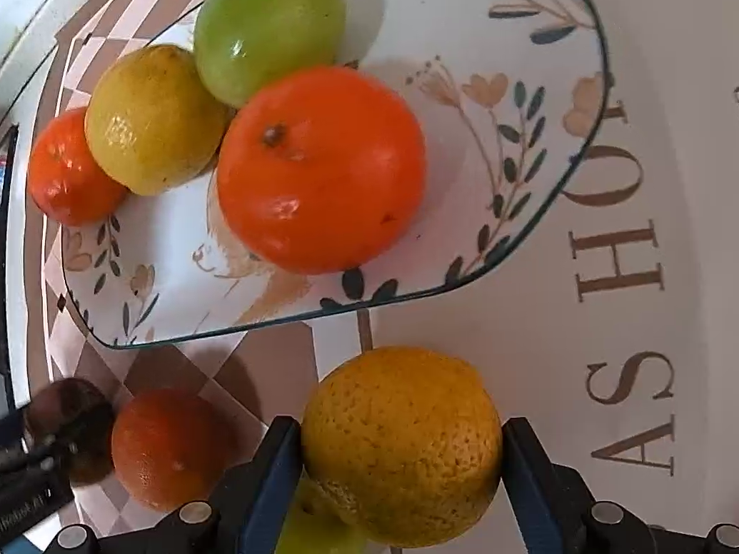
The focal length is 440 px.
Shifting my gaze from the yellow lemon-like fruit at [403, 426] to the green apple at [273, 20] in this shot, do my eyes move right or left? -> left
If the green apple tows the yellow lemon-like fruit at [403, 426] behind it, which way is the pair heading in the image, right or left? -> left
